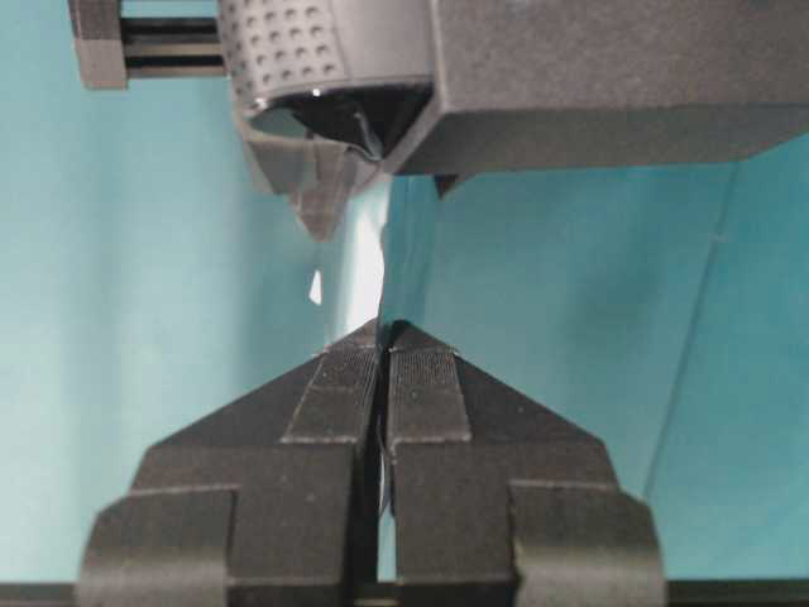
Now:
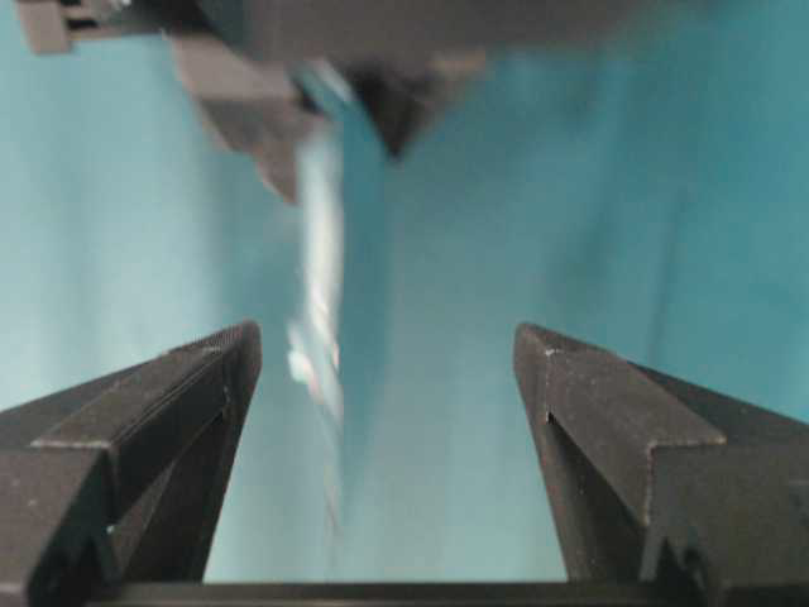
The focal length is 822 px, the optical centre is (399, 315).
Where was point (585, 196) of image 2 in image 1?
[618, 253]
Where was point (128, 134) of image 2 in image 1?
[160, 145]
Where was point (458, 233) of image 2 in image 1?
[484, 276]
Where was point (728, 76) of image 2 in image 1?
[779, 148]
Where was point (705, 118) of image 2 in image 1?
[750, 188]
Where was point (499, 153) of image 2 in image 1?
[536, 202]
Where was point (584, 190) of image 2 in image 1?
[617, 247]
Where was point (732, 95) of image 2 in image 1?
[780, 168]
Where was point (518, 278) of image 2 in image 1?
[539, 327]
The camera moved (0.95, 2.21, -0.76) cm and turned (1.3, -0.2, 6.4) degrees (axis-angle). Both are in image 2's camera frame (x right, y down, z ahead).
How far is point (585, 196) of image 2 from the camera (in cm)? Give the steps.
Match in image 1: (618, 253)
Lens distortion: small
With the camera's turn undone = (618, 253) rotated by (-1.3, 0.2, -6.4) degrees = (613, 247)
Shift in y = 247 - 196 = 51 px
Pixels from centre = 247 - 315 = -68 px
Depth = (focal length × move down - pixels from centre × move ahead) / shift = (822 × 2.21 - (-68) × (-0.76)) / 51 = (1816.62 - 51.68) / 51 = 1764.94 / 51 = 34.6 cm
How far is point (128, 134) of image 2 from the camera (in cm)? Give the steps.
Match in image 1: (160, 145)
Lens distortion: small
With the camera's turn undone = (160, 145) rotated by (-1.3, 0.2, -6.4) degrees = (148, 192)
Shift in y = 192 - 134 = 58 px
Pixels from centre = 192 - 315 = -123 px
Depth = (focal length × move down - pixels from centre × move ahead) / shift = (822 × 2.21 - (-123) × (-0.76)) / 58 = (1816.62 - 93.48) / 58 = 1723.14 / 58 = 29.7 cm
